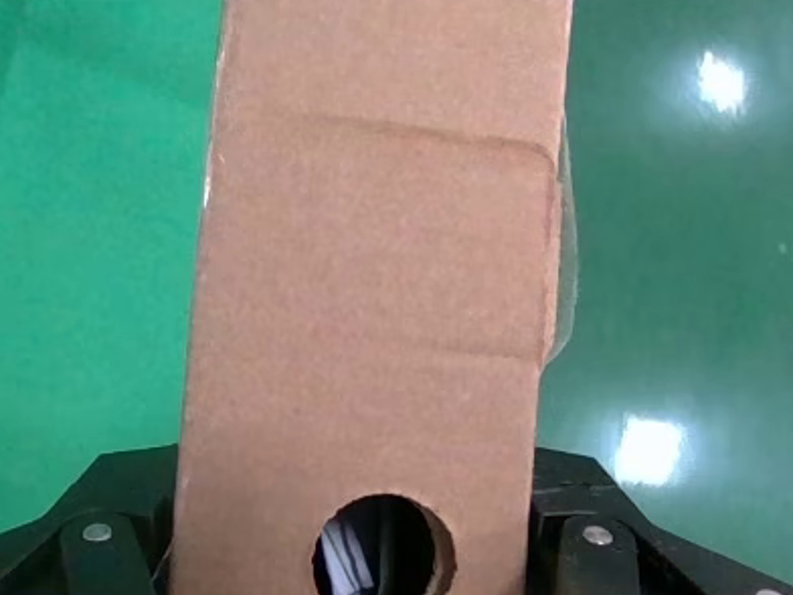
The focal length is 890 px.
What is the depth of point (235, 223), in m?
0.122
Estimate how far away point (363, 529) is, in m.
0.131
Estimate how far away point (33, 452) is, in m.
0.565
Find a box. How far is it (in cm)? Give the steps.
Position in the image: (377, 253)
Endpoints: (189, 363), (536, 391)
Size in the image = √((536 - 189)² + (391 - 363)²) = 348 px
True size ≈ 4.8 cm
Distance = focal length · true size / size in the image = 890 · 4.8 / 348 = 12.3 cm
